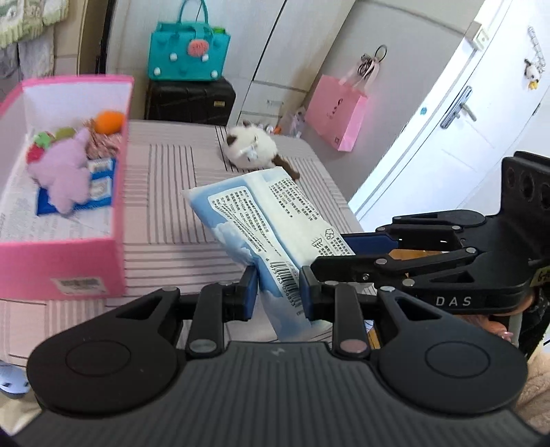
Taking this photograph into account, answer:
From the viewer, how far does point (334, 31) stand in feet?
3.46

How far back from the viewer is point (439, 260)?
129 mm

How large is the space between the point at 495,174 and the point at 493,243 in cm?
164.8

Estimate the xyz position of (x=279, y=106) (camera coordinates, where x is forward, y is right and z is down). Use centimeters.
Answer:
(134.8, 1.3, -58.9)

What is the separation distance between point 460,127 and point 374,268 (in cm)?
109.8

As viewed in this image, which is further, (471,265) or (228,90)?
(228,90)

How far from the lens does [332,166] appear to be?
1.19m

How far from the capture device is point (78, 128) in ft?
0.93

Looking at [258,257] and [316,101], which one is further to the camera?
[316,101]

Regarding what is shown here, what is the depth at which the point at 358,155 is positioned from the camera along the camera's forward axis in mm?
1044

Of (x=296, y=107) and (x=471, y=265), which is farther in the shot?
(x=296, y=107)

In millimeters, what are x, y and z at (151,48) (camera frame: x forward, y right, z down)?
(681, -439, -570)

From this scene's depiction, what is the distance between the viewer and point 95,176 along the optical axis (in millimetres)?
274

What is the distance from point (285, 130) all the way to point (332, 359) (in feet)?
4.70

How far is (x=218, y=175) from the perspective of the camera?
40.0 cm

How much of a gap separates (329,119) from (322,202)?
74.7cm

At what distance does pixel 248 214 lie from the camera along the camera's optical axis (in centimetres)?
18.4

